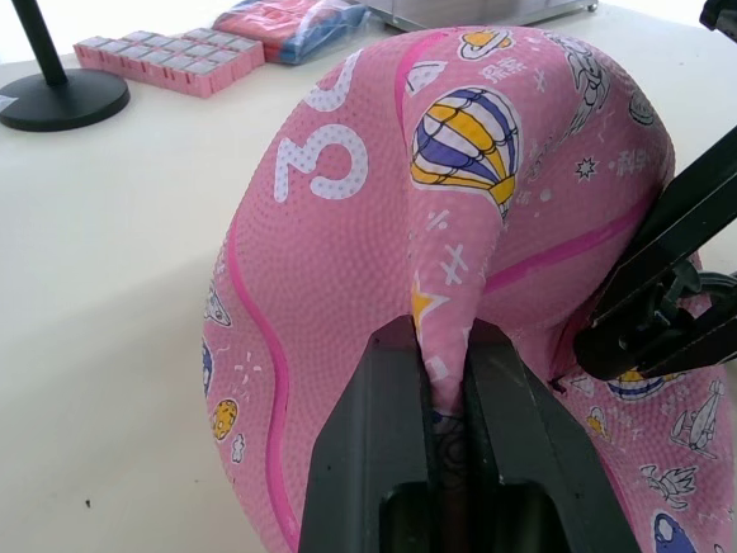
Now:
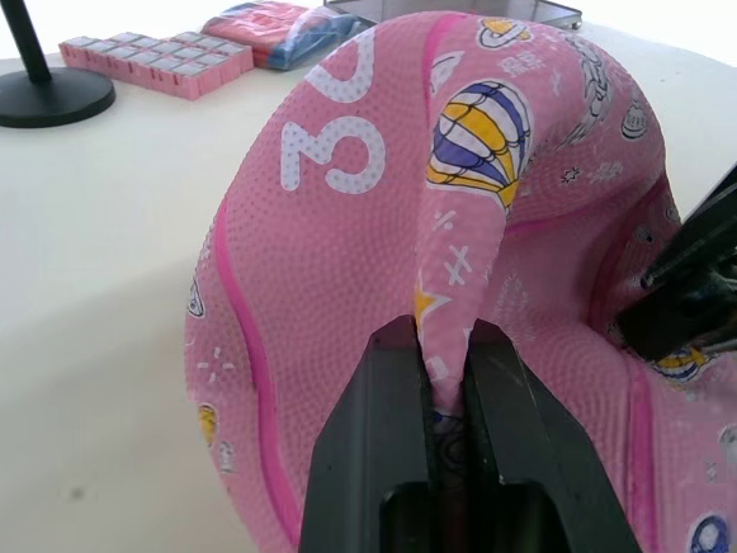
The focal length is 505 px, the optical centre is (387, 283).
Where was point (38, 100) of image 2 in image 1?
[55, 104]
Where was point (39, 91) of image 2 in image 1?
[56, 95]
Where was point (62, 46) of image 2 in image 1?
[77, 47]
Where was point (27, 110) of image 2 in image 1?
[44, 114]
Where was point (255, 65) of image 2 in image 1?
[266, 60]
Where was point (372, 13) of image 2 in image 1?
[382, 2]
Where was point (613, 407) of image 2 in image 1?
hidden
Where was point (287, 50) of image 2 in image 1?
[297, 44]
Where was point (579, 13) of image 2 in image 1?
out of view
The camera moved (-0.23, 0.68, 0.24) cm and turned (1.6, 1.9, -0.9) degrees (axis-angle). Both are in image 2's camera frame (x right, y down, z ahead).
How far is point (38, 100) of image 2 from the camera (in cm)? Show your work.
In image 1: (55, 104)
Lens distortion: too large to triangulate
Estimated depth ≈ 36.6 cm
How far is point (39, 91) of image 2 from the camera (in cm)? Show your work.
In image 1: (56, 95)
Lens distortion: too large to triangulate
Estimated depth ≈ 37.5 cm
